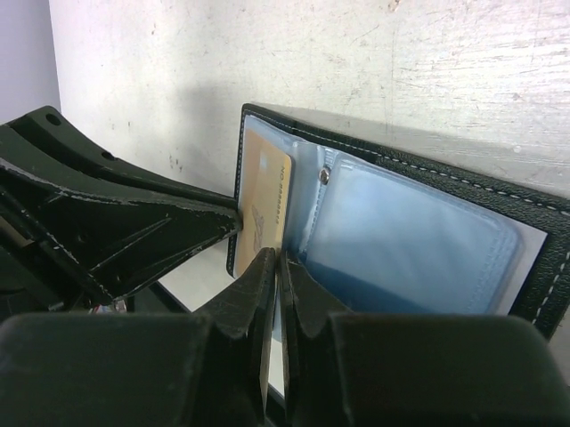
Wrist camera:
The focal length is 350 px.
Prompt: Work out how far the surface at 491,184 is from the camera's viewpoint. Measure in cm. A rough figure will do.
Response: 10 cm.

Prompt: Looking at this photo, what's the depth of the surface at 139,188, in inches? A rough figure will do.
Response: It's 7 in away.

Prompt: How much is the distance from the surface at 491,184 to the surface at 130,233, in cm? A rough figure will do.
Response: Close to 16 cm.

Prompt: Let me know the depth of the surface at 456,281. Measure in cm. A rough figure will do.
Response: Estimated at 11 cm.

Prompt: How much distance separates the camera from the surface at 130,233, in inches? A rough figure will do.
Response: Looks like 7 in.

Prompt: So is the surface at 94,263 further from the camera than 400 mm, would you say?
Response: No.

